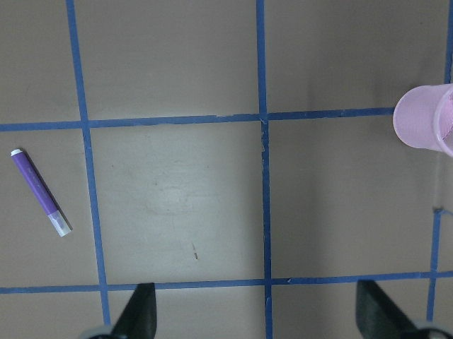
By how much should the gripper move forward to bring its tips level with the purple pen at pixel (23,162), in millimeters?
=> About 285 millimeters, forward only.
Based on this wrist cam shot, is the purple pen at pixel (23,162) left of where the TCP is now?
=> Yep.
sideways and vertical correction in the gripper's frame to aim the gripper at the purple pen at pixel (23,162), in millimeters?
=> Shift 291 millimeters to the left and 36 millimeters up.
